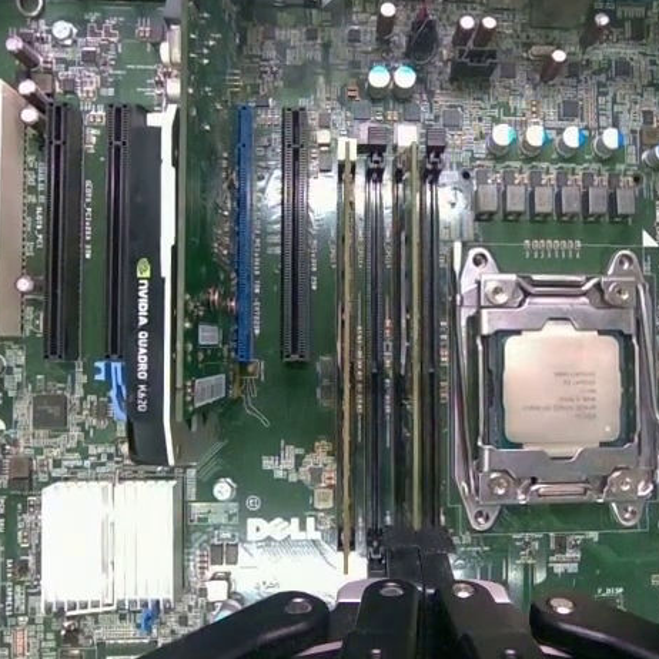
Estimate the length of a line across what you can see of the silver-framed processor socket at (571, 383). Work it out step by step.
Physical size ≈ 7.6 cm
Endpoints: (451, 387), (656, 381)
Apparent size = sqrt((656 - 451)^2 + (387 - 381)^2) = 205 px
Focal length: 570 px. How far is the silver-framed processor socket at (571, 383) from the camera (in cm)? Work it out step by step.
Distance = focal length * physical size / apparent size = 570 * 7.6 / 205 = 21.1 cm
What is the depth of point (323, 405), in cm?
20.5
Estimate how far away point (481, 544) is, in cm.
20.7
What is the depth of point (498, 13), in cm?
21.3
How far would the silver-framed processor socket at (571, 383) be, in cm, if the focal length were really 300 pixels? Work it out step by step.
Distance = focal length * physical size / apparent size = 300 * 7.6 / 205 = 11.1 cm
